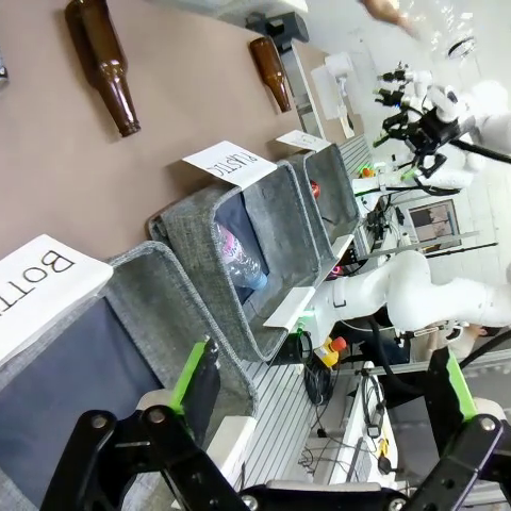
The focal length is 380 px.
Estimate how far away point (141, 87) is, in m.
0.50
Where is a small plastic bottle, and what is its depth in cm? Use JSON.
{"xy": [244, 266], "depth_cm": 63.3}
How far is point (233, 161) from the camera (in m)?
0.53
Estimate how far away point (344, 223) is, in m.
1.03
